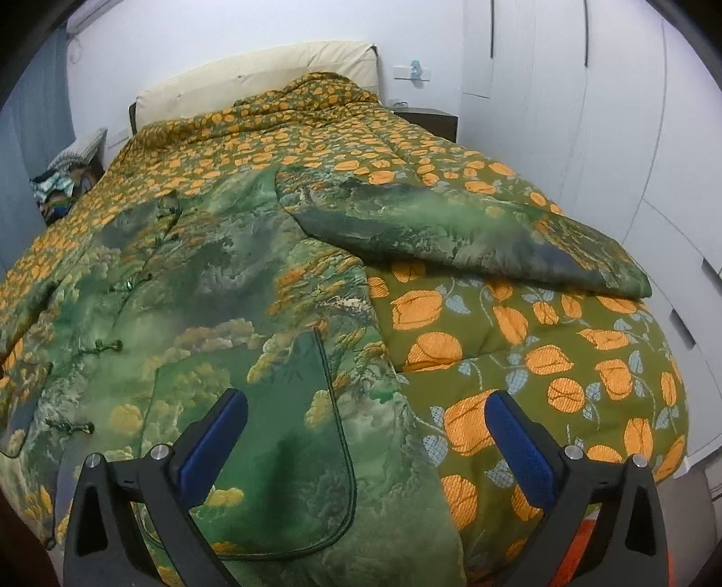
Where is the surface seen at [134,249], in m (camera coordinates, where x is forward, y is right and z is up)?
(0.315, -0.344, 0.071)

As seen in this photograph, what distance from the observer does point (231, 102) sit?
1.22m

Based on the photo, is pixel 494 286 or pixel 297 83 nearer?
pixel 494 286

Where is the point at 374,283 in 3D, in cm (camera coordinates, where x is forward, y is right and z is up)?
(25.7, 1.2, 0.9)

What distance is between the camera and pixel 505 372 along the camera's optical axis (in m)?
0.17

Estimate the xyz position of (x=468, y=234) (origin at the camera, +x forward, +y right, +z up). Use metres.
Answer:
(0.250, 0.103, 0.057)

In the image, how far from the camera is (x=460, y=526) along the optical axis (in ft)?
0.35

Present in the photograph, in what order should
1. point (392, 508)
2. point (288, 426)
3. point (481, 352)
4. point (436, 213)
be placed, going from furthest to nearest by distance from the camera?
1. point (436, 213)
2. point (481, 352)
3. point (288, 426)
4. point (392, 508)

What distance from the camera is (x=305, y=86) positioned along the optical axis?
3.860 ft

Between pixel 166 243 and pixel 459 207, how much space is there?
38.0cm

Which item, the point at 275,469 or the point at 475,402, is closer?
the point at 275,469

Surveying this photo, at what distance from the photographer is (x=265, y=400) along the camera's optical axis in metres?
0.14

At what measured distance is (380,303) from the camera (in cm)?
24.0

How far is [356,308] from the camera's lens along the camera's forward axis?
19.8 centimetres

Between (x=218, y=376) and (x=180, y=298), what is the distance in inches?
4.61

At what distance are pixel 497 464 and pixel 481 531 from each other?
43 mm

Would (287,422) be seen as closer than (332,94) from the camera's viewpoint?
Yes

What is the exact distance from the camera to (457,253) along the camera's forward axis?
24.2 cm

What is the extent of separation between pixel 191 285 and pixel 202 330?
0.235 ft

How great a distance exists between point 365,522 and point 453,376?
0.12 metres

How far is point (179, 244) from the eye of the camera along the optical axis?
301 millimetres

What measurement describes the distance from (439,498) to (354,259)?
0.20 m

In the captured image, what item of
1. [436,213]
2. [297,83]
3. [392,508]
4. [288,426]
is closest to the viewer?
[392,508]
